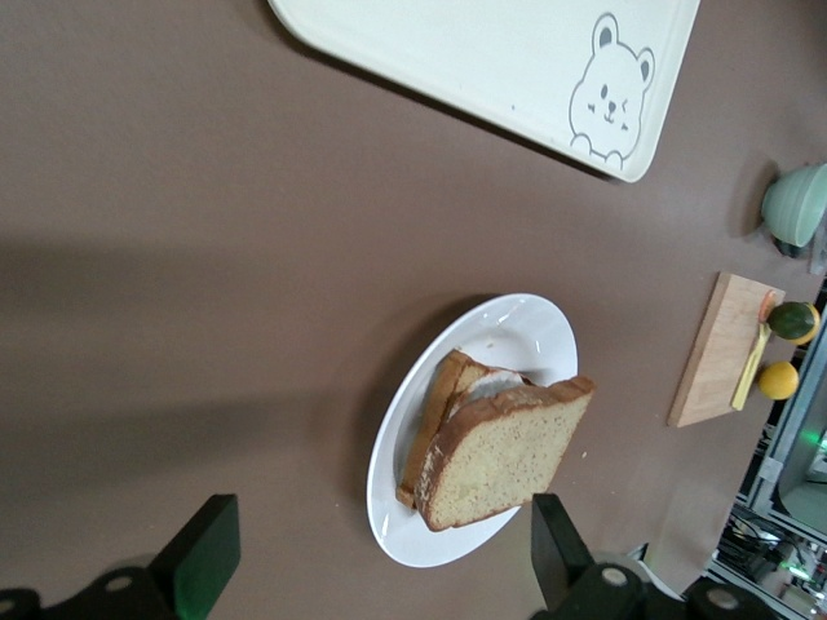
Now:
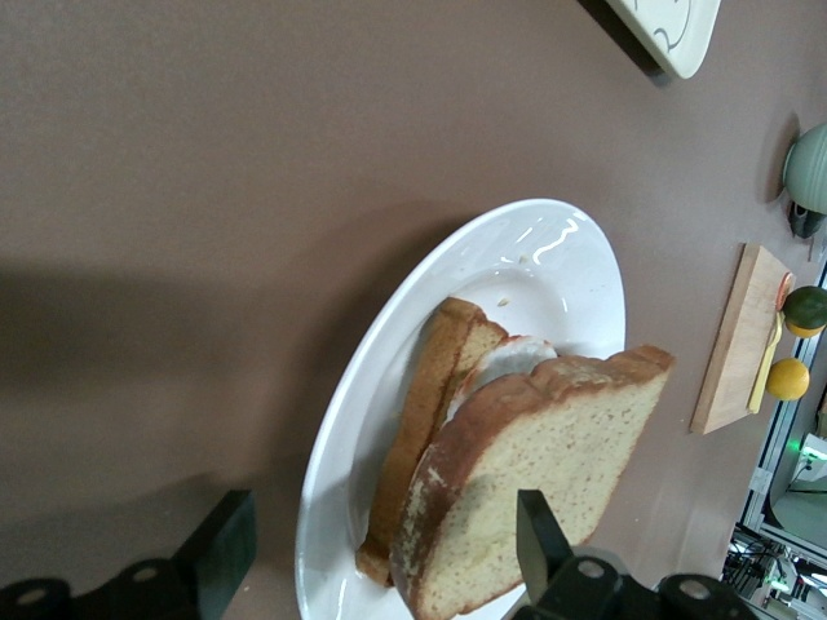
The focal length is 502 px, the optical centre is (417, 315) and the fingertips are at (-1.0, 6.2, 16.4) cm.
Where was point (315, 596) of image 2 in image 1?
[376, 512]
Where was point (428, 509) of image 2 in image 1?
[434, 467]
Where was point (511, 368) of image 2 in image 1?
[489, 390]
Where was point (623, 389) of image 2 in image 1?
[552, 406]
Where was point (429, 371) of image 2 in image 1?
[439, 391]
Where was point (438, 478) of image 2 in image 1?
[439, 451]
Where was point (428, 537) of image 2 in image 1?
[434, 481]
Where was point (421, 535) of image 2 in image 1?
[430, 479]
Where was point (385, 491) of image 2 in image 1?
[413, 457]
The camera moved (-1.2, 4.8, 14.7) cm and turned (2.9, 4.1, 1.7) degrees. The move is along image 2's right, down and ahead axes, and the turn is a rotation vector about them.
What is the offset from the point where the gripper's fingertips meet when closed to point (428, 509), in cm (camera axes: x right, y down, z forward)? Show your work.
In image 1: (434, 467)
Lens distortion: small
Corrected for the turn = (434, 467) rotated by (-2.9, -4.1, -1.7) degrees = (403, 495)
Shift in x = 403 - 428 = -25 px
Pixels from centre = 403 - 417 = -14 px
Depth = (focal length * move right - pixels from centre * move ahead) / shift = (502 * (-1.2) - (-14) * 14.7) / (-25) = (-602.4 - (-205.8)) / (-25) = -396.6 / (-25) = 15.9 cm
Right of the camera = (x - centre x) * depth / focal length = (428 - 417) * 15.9 / 502 = 0.3 cm
Down from the camera = (y - centre y) * depth / focal length = (509 - 315) * 15.9 / 502 = 6.1 cm
From the fingertips = (right, down, depth) - fingertips = (0.3, 6.1, 15.9) - (-1.0, 6.2, 16.4) = (1.3, -0.1, -0.5) cm
Between the fingers? yes
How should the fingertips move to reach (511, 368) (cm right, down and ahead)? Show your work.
In image 1: (489, 390)
Lens distortion: small
Corrected for the turn = (489, 390) rotated by (-2.9, -4.1, -1.7) degrees = (456, 414)
Shift in x = 456 - 511 = -55 px
Pixels from centre = 456 - 417 = 39 px
Depth = (focal length * move right - pixels from centre * move ahead) / shift = (502 * (-1.2) - 39 * 14.7) / (-55) = (-602.4 - 573.3) / (-55) = -1175.7 / (-55) = 21.4 cm
Right of the camera = (x - centre x) * depth / focal length = (511 - 417) * 21.4 / 502 = 4.0 cm
Down from the camera = (y - centre y) * depth / focal length = (368 - 315) * 21.4 / 502 = 2.3 cm
From the fingertips = (right, down, depth) - fingertips = (4.0, 2.3, 21.4) - (-1.0, 6.2, 16.4) = (5.0, -3.9, 5.0) cm
Between the fingers? no
